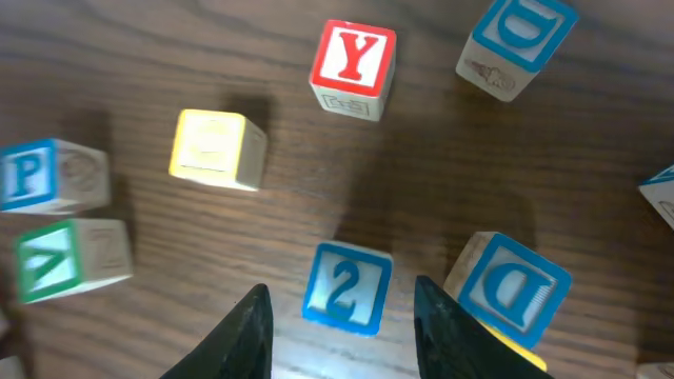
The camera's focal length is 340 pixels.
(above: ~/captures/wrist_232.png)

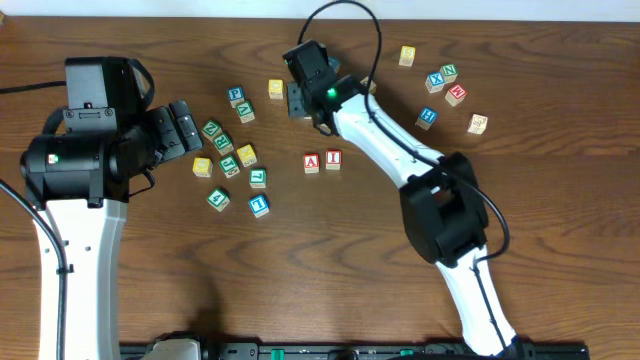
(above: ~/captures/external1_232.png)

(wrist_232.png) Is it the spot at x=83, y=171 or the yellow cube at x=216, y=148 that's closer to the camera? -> yellow cube at x=216, y=148
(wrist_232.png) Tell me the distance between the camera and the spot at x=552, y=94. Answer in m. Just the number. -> 0.155
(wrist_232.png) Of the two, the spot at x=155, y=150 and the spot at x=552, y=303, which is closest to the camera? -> spot at x=552, y=303
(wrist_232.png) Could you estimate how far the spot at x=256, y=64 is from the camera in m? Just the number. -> 0.179
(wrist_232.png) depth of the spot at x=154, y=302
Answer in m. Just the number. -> 0.169
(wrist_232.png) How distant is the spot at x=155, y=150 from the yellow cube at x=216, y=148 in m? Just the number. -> 0.061
